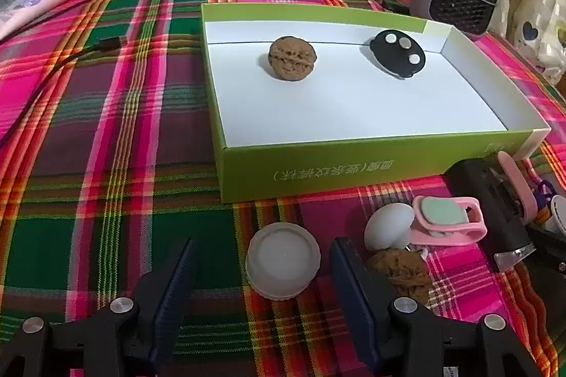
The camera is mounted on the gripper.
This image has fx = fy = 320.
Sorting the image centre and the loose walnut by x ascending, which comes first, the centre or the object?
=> the centre
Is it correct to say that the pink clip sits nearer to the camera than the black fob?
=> yes
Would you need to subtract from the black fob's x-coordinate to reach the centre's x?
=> yes
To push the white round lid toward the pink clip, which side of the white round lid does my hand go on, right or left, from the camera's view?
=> left
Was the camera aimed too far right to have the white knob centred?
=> no
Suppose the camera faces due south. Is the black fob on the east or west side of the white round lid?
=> west
